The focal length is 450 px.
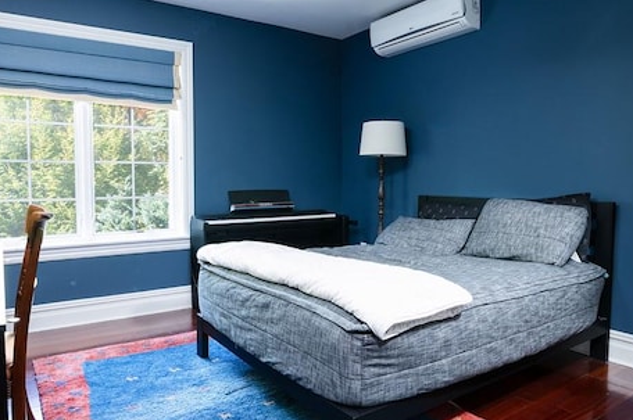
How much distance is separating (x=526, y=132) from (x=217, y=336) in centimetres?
247

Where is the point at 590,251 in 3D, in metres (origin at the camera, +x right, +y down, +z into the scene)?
(1.65, 0.25, 2.90)

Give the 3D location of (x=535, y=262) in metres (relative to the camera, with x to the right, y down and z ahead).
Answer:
(1.23, 0.30, 2.68)

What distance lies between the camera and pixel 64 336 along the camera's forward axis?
9.61ft

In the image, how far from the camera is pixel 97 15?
321cm

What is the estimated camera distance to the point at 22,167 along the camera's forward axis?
10.0 feet

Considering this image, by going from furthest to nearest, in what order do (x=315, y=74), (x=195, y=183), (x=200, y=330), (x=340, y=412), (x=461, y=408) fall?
(x=315, y=74)
(x=195, y=183)
(x=200, y=330)
(x=461, y=408)
(x=340, y=412)

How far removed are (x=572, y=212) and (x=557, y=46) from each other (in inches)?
44.1

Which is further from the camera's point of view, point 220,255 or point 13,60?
point 13,60

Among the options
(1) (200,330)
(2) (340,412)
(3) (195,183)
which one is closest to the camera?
(2) (340,412)

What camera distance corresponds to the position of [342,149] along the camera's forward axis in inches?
185

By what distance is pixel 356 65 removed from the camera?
4.48 m

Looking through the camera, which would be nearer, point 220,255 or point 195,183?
point 220,255

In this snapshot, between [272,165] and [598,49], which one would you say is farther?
[272,165]

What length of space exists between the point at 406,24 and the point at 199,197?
2.21 m

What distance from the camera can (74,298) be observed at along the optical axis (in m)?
3.18

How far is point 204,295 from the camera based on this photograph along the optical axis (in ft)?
8.20

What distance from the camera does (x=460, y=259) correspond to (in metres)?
2.83

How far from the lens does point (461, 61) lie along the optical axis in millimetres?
3581

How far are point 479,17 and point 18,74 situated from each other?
332 cm

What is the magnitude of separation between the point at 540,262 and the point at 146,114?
301 cm

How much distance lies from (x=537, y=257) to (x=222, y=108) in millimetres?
2645

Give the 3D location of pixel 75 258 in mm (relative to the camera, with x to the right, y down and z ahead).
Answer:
(-1783, 359, 3178)
